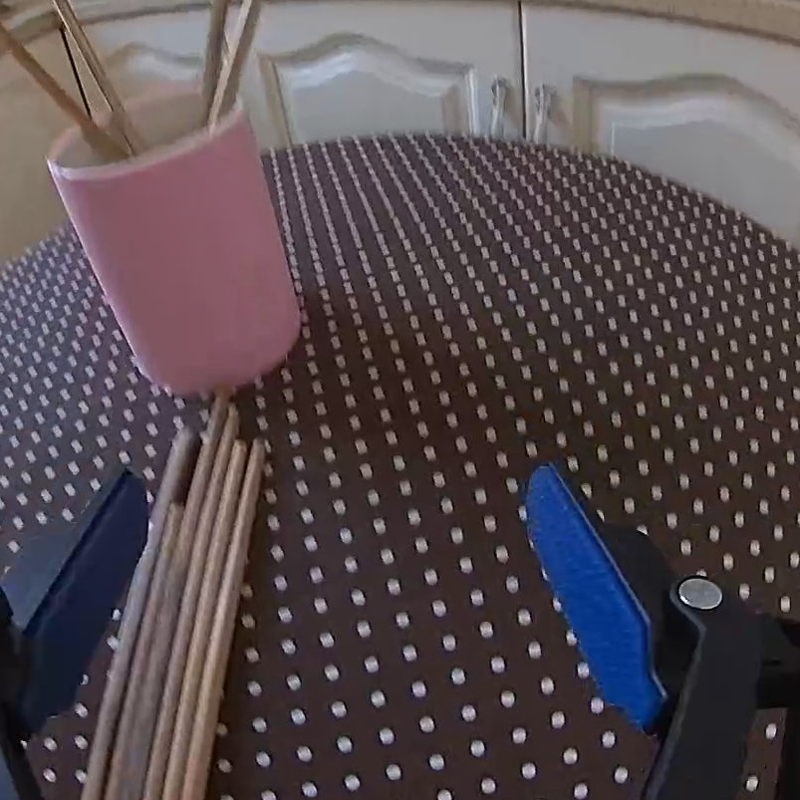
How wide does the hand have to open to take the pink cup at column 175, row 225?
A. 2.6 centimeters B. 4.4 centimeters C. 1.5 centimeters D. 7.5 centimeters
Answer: D
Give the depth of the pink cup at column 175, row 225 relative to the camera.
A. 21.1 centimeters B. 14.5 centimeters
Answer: A
